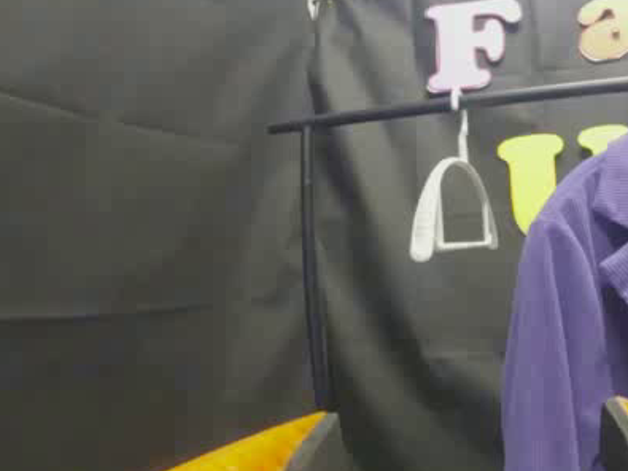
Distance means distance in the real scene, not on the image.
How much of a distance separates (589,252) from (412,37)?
141.6 cm

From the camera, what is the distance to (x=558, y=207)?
50.0 centimetres

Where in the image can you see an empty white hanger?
[452, 204]

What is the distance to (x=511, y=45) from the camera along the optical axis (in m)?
1.48

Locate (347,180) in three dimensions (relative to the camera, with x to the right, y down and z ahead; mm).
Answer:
(107, -201, 1641)

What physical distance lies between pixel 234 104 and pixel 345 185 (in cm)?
46.2

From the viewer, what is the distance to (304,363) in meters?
1.61

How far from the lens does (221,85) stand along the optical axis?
1463 mm

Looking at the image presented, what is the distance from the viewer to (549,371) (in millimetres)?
454

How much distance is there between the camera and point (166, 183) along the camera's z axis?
126.9 cm

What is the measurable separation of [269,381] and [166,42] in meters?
1.12

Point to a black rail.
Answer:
[622, 85]

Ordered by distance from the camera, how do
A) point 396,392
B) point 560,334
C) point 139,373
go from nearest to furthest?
point 560,334
point 139,373
point 396,392

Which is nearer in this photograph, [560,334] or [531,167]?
[560,334]

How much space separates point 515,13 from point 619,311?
1400 mm

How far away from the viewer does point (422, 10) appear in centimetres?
165.0

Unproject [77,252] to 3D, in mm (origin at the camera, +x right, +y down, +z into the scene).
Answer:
(-534, 62, 1054)

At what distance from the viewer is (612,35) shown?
1308 millimetres

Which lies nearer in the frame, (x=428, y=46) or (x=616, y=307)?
(x=616, y=307)
